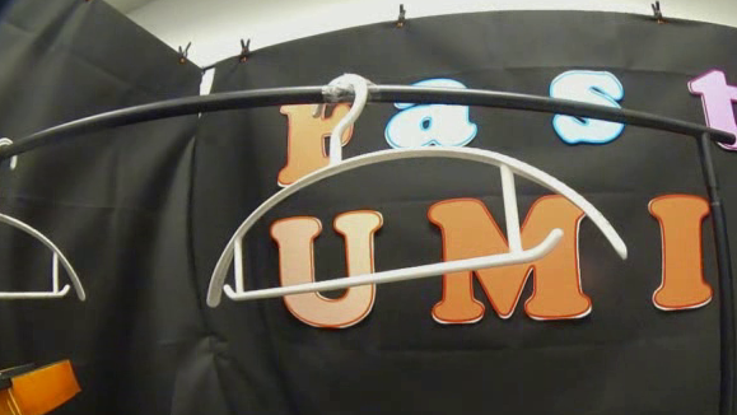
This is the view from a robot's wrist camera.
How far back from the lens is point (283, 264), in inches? Roughly 47.0 in
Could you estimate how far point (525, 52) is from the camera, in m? Roughly 1.008 m
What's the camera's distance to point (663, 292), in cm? Roughly 72.7 cm
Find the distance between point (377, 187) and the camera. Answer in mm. Roughly 1135 mm
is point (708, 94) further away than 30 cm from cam Yes
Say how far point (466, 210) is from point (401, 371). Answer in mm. Roughly 488 mm
